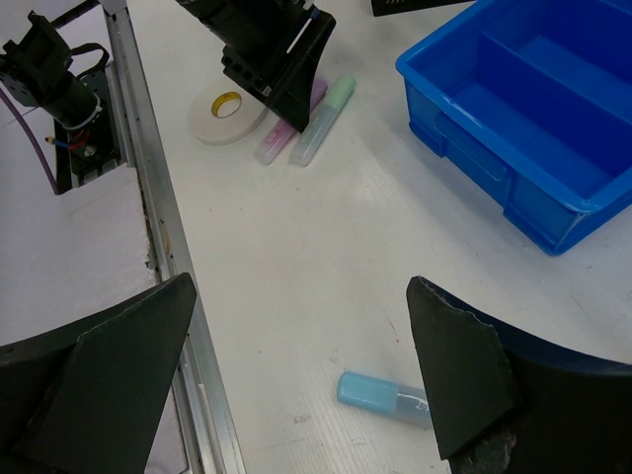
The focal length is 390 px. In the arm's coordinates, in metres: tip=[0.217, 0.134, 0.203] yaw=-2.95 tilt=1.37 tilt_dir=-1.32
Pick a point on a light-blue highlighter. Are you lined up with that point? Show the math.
Light-blue highlighter: at (380, 395)
Going straight down, the gripper lands at: (368, 368)
Gap right in the picture: about 0.011 m
Gap up in the picture: about -0.022 m
Picture right, in the arm's axes = (cos(yaw), sin(yaw)) = (cos(-2.95), sin(-2.95)) = (-0.982, -0.190)
Picture up, in the arm's axes = (-sin(yaw), cos(yaw)) = (0.190, -0.982)
Move = gap right * picture right + gap up * picture up = 0.011 * (-0.982, -0.190) + (-0.022) * (0.190, -0.982) = (-0.015, 0.020) m
Target = tip + move = (0.217, 0.134) + (-0.015, 0.020) = (0.202, 0.154) m
Length of the move = sqrt((-0.015)^2 + 0.020^2) = 0.025 m
Lined up (within 0.02 m)? 0.025 >= 0.02, so no
